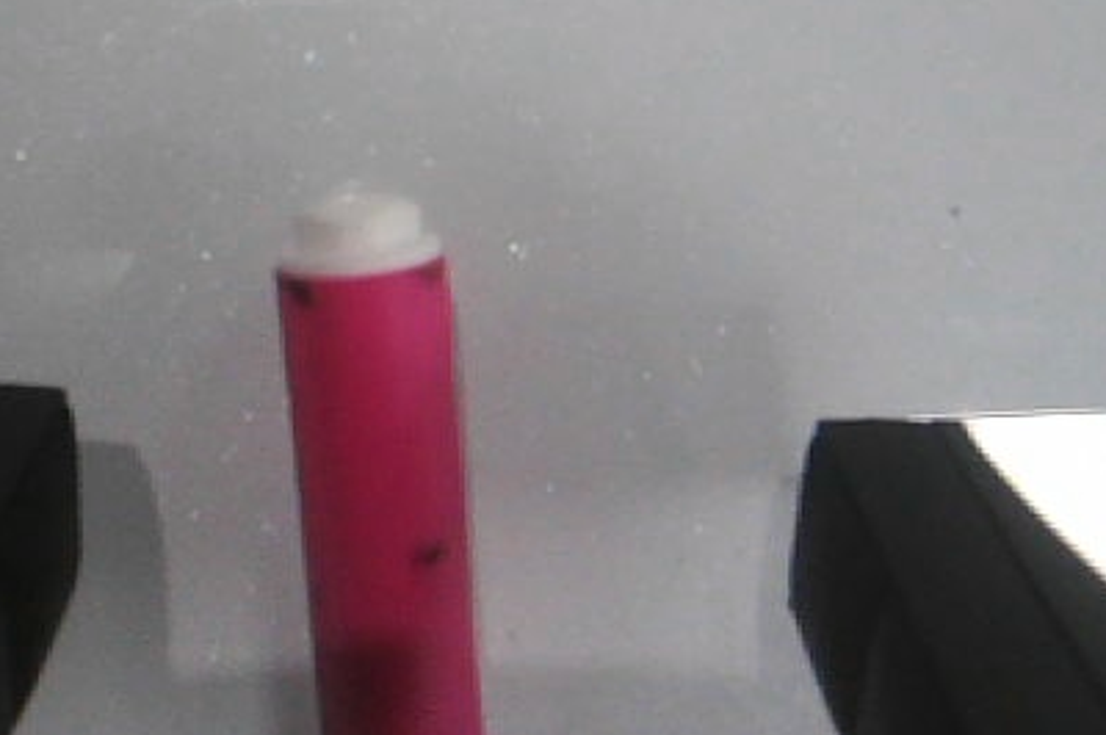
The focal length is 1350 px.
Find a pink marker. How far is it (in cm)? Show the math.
Location: (363, 274)
Edge pixels: (306, 560), (468, 545)
Size in pixels = sqrt((468 - 306)^2 + (560 - 545)^2) = 163 px
Real size ≈ 1.5 cm
Distance = focal length * real size / size in pixels = 1350 * 1.5 / 163 = 12.4 cm
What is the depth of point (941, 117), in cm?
13.6
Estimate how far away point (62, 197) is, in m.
0.133
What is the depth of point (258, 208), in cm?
13.4
